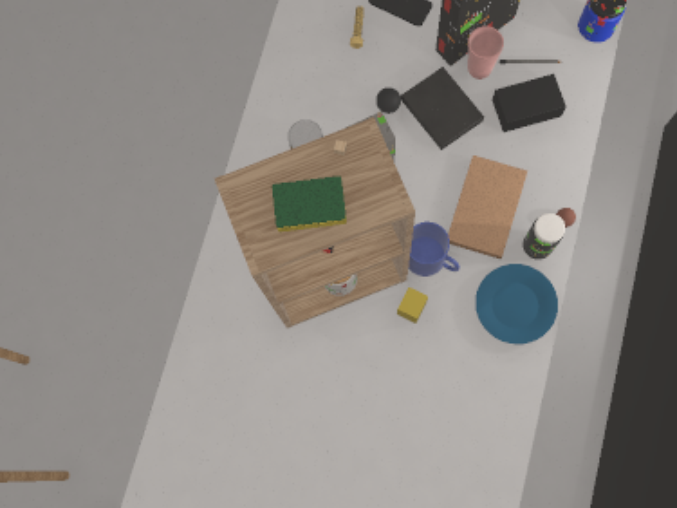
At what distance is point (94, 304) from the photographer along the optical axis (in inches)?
91.26

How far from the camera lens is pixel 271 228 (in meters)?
1.186

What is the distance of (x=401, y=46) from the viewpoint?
1.760m

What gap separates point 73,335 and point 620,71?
1.952 metres

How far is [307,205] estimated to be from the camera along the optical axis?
116.5 cm

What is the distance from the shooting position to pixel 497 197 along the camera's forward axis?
1.615 metres

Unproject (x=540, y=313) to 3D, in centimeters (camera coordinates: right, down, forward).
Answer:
(43.3, 12.8, 155.1)

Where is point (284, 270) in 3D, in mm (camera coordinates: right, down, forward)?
(-102, 32, 1385)

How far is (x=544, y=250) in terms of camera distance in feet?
4.995

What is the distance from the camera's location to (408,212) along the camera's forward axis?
1180 mm

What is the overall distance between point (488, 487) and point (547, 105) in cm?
83.9

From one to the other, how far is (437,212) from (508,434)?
50.8 cm

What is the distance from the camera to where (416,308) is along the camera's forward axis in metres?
1.521

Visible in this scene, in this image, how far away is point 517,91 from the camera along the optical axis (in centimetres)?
165.8

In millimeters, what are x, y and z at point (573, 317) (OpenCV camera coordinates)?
(721, 194, 2218)
